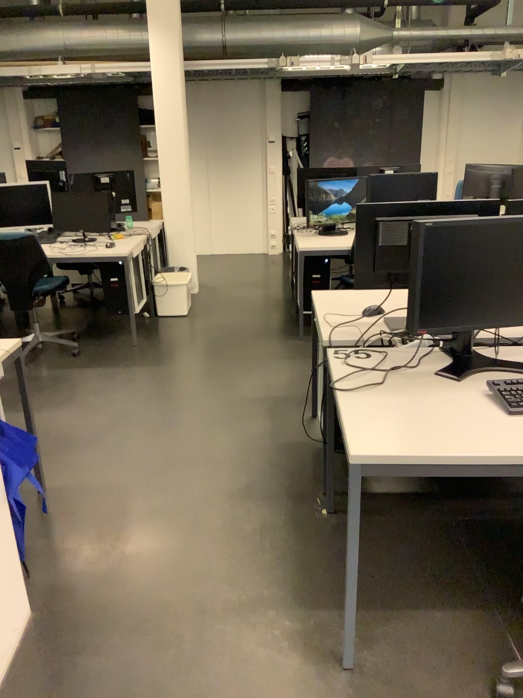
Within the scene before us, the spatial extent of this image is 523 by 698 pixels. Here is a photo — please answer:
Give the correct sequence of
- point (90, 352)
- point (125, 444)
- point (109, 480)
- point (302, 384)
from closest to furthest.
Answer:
1. point (109, 480)
2. point (125, 444)
3. point (302, 384)
4. point (90, 352)

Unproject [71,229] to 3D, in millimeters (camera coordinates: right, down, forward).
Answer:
(-1567, -928, 4805)

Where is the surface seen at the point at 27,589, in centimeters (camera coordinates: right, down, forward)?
(-82, 87, 204)

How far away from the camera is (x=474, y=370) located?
1.99 m

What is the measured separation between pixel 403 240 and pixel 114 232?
2932 millimetres

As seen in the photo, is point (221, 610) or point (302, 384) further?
point (302, 384)

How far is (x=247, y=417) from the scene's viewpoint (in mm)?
3318

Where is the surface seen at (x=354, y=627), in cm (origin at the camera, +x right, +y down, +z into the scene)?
(30, 92, 187)

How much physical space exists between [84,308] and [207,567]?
3.12 m

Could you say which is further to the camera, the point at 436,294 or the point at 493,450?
the point at 436,294

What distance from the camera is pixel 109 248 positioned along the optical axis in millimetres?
4426

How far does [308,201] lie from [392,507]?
298 centimetres

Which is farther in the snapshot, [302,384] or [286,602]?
[302,384]

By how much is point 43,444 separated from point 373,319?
1817 millimetres

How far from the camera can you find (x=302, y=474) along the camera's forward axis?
2742mm

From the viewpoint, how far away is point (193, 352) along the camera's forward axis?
431 cm

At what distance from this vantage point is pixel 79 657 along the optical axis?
1.79m

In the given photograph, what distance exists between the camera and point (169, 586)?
81.2 inches

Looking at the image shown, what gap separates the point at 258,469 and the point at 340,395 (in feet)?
3.55

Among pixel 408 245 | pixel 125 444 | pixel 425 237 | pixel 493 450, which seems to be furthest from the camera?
pixel 125 444

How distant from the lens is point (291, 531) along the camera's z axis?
2.34 metres

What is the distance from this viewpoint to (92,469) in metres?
2.81

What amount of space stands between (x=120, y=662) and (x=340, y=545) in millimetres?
913
